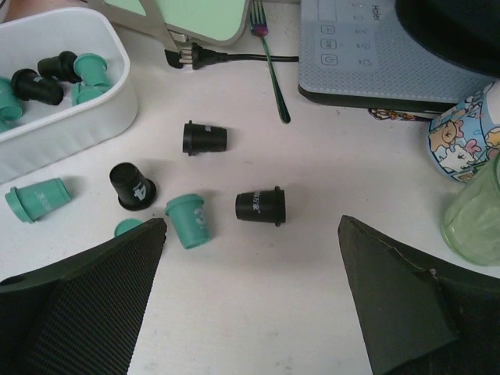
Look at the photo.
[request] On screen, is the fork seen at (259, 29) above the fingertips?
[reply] yes
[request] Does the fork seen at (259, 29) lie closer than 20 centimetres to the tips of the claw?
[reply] no
